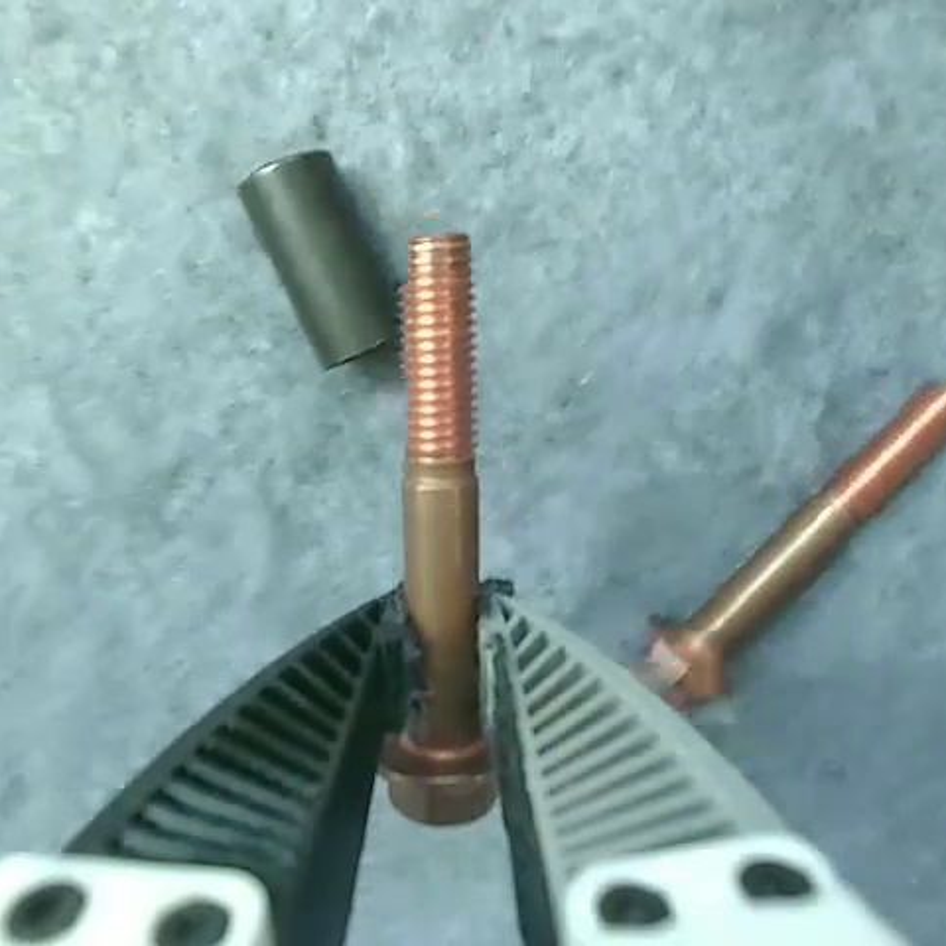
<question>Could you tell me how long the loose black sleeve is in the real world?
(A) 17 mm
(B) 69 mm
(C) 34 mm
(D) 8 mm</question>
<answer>C</answer>
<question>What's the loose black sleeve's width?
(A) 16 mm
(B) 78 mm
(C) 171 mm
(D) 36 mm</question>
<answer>A</answer>
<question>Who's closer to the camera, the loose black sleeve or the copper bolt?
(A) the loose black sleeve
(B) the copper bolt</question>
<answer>B</answer>
